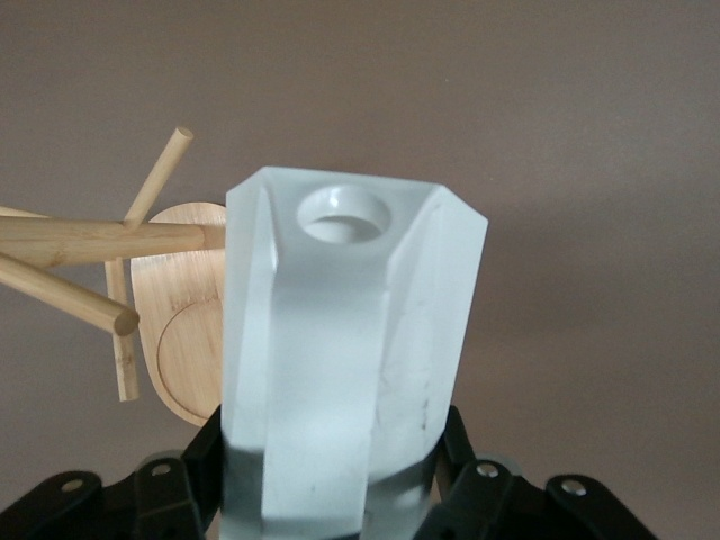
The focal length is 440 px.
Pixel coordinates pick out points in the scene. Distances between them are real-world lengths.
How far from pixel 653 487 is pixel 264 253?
0.526 m

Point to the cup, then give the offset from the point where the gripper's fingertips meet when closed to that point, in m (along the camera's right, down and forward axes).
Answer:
(349, 338), offset (0.007, -0.049, -0.071)

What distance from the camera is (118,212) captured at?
41.1cm

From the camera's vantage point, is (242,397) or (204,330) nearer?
(242,397)

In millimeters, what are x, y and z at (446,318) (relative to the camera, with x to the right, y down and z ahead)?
(22, 12, 117)

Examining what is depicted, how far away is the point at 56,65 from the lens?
396mm

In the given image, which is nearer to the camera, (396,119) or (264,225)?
(264,225)

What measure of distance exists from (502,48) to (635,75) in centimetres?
12.9

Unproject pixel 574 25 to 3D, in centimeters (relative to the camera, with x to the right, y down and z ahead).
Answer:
(19.6, -23.2, 40.1)

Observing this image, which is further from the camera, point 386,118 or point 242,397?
point 386,118

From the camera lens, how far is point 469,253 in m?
0.123

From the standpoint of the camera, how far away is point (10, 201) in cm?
40.8

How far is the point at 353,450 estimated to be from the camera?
3.94 inches

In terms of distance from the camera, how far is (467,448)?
0.413 ft

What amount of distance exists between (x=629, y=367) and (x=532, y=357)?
100mm

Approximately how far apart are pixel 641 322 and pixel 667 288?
42 mm

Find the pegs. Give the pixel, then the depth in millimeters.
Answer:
[79, 242], 220 millimeters

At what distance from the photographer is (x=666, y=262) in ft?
1.396

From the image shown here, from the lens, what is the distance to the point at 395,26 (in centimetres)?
39.8
